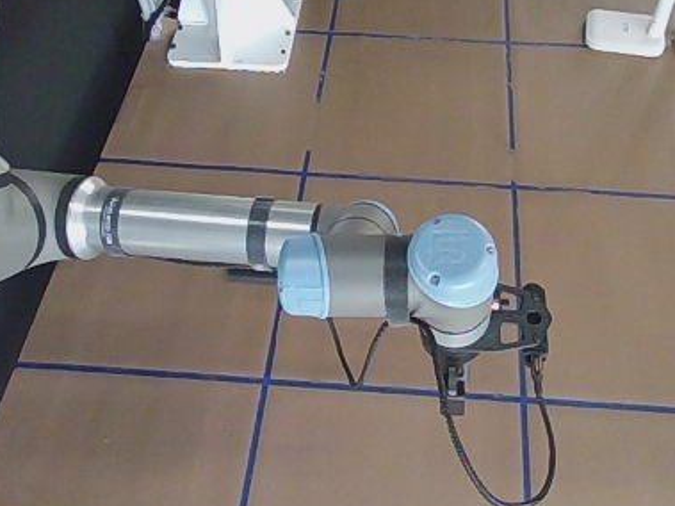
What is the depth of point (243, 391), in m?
1.02
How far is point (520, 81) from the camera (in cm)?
139.5
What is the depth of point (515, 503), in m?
0.92
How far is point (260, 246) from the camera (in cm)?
70.3
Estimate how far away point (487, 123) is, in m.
1.33
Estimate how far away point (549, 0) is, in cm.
155.8
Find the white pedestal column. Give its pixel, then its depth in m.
(232, 15), 1.381 m
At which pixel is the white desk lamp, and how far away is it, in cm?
(611, 31), 145.2 cm
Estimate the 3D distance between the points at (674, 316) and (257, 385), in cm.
68.5
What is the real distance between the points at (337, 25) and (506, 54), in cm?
38.8
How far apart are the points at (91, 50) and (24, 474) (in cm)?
86.5
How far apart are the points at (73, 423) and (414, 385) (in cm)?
51.5
